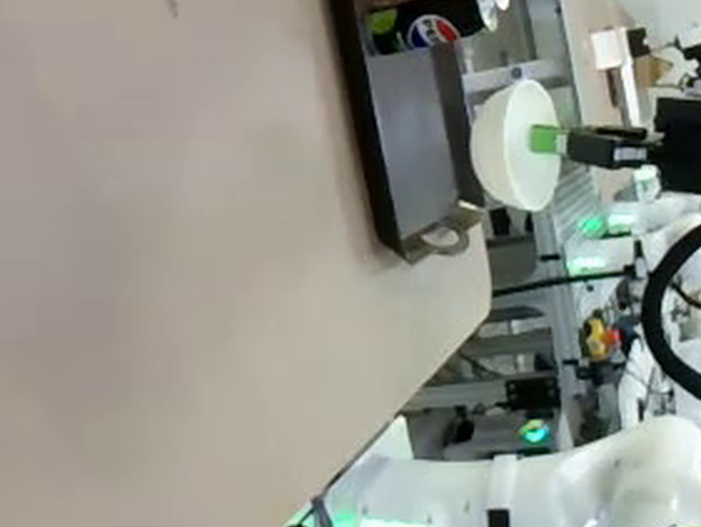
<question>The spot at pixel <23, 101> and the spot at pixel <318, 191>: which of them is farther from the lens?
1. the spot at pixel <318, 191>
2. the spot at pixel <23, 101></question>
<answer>1. the spot at pixel <318, 191></answer>
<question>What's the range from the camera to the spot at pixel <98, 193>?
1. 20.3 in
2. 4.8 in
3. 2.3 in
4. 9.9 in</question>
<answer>1. 20.3 in</answer>
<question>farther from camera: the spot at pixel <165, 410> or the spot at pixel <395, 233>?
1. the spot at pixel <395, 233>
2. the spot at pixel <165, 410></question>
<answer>1. the spot at pixel <395, 233></answer>
